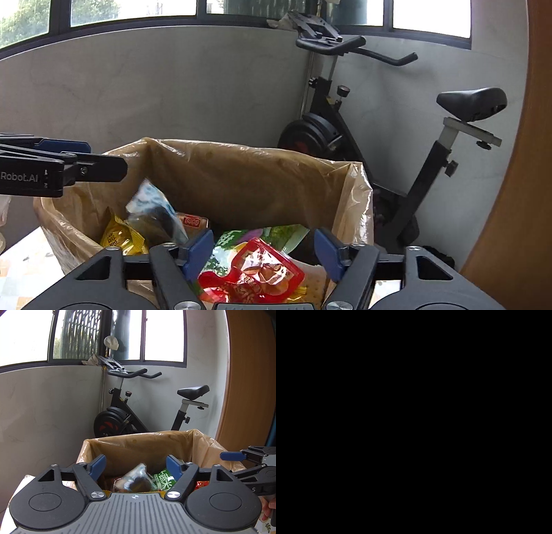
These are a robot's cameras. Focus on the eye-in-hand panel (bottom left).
Query: If I drew a straight line from the plastic-lined cardboard box at (138, 446) to the exercise bike at (131, 416), how long would it be in centimetres? Just the number.
Result: 82
Query: Measure the green packet at (165, 479) to point (152, 467), straight line. Answer in centimetres. Just the number.
Result: 7
Query: Tell me the distance from the camera to the green packet at (165, 479). Answer in centimetres. Just the number.
Result: 27
